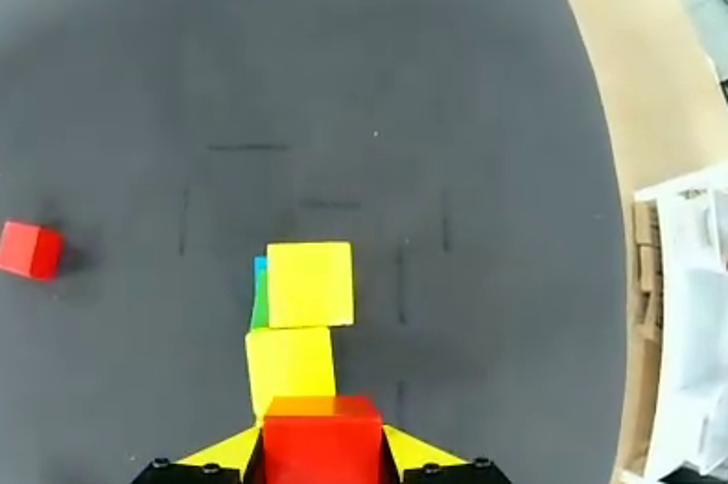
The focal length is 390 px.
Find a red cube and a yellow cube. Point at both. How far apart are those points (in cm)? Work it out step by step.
Red cube: at (32, 249), depth ≈ 17.2 cm
Yellow cube: at (310, 275), depth ≈ 13.7 cm
Difference in the image plane ≈ 16.6 cm
Depth difference = 17.2 − 13.7 = 3.5 cm
Straight-line distance = √(difference in the image plane² + depth difference²) = √(16.6² + 3.5²) = 17.0 cm
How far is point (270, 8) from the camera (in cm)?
22.9
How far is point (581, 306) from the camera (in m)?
0.249
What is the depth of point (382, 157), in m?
0.233
